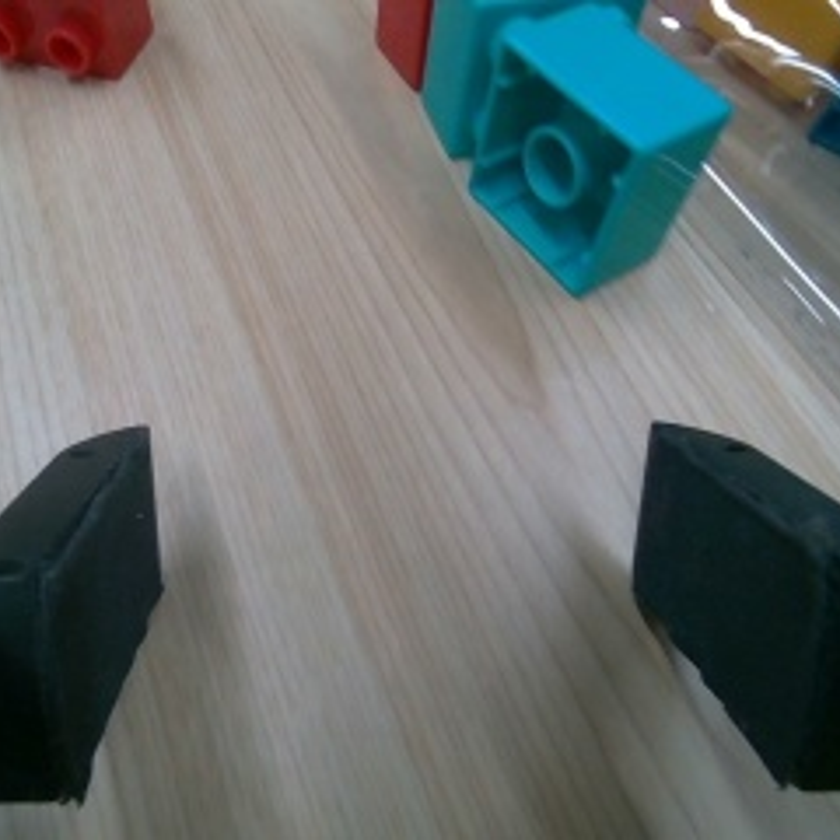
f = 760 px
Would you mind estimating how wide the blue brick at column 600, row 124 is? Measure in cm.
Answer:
3.8 centimetres
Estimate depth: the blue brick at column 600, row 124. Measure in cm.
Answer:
10.8 centimetres
